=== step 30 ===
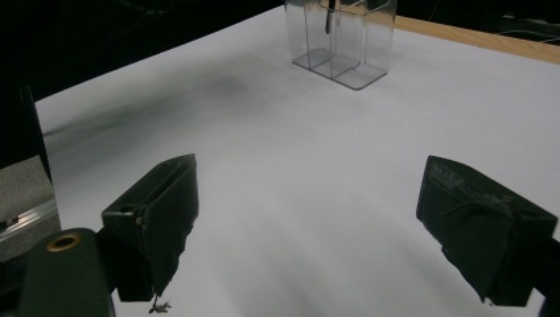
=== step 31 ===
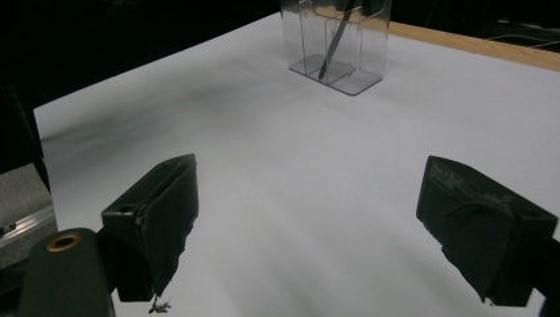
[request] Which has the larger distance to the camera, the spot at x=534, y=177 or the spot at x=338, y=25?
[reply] The spot at x=338, y=25
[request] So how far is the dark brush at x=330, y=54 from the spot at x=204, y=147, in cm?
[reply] 17.8 cm
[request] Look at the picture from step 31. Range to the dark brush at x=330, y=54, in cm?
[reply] 33.0 cm
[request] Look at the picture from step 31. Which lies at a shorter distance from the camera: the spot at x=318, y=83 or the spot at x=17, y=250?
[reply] The spot at x=318, y=83
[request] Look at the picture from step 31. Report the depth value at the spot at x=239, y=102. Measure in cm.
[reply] 36.9 cm
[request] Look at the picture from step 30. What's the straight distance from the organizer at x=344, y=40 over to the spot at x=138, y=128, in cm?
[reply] 26.1 cm
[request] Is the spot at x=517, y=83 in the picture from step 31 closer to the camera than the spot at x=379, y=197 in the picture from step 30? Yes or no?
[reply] No
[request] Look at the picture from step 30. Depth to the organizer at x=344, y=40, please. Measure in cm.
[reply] 30.9 cm
